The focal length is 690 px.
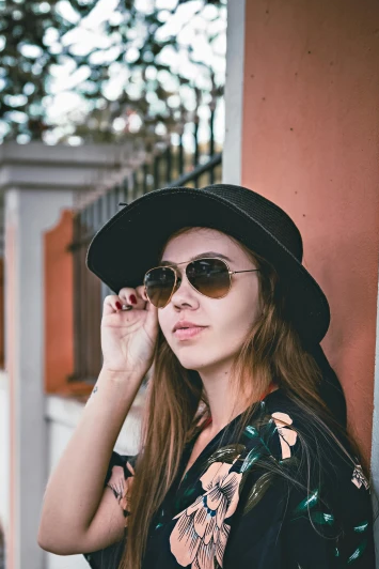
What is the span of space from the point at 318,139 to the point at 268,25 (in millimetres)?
601

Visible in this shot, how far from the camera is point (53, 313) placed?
18.2 feet

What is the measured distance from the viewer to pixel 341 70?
6.67 ft

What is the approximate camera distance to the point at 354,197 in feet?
6.29

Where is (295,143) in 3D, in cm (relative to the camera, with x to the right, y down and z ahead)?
(35, -46, 228)

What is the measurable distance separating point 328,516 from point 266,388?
0.40 m

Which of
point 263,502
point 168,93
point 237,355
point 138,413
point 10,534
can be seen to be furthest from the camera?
point 168,93

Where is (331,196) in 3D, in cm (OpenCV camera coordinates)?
(42, -26, 205)

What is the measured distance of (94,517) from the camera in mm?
2050

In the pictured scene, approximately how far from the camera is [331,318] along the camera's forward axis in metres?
2.05

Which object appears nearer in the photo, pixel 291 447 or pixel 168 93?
pixel 291 447

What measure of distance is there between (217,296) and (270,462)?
19.3 inches

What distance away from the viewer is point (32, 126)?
685cm

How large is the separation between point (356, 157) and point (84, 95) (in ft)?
15.6

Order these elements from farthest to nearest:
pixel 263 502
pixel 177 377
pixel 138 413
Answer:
pixel 138 413, pixel 177 377, pixel 263 502

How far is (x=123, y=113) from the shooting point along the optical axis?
6903 millimetres

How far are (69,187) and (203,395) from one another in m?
3.70

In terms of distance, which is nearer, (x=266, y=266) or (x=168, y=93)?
(x=266, y=266)

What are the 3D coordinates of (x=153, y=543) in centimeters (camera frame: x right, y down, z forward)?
(-9, 67, 174)

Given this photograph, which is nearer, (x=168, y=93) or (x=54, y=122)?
(x=168, y=93)

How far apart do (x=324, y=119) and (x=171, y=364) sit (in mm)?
881

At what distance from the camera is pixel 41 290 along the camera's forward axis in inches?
217

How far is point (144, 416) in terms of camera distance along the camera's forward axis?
7.10 ft
